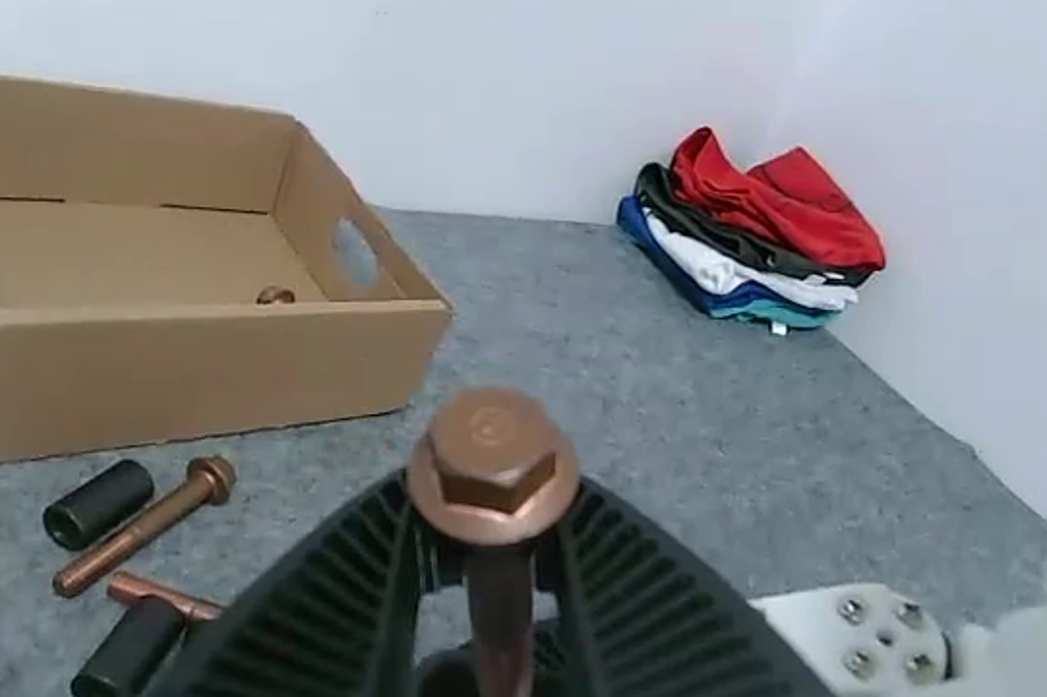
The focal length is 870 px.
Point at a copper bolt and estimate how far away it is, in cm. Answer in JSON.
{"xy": [211, 475], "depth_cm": 34.0}
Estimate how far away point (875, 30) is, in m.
0.73
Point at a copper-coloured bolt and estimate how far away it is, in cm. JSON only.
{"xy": [126, 589], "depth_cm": 29.5}
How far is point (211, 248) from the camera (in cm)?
48.4
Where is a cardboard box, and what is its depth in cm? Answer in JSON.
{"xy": [109, 231], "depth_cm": 45.7}
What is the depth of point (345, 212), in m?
0.48
